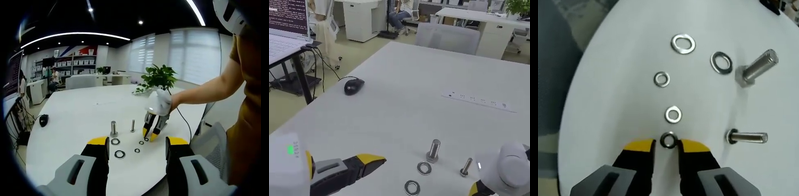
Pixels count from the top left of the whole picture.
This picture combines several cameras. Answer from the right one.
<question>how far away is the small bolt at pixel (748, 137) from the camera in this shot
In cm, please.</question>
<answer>That's 9.5 centimeters.</answer>
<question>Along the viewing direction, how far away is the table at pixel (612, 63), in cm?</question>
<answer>Estimated at 14.6 centimeters.</answer>
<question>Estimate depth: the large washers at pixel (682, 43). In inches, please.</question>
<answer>6.2 inches.</answer>
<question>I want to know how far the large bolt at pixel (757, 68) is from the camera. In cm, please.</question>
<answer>Its depth is about 11.2 centimeters.</answer>
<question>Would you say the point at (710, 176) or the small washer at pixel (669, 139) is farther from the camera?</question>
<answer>The more distant is the small washer at pixel (669, 139).</answer>
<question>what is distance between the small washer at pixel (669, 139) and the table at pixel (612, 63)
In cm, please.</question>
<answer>roughly 12.1 centimeters</answer>
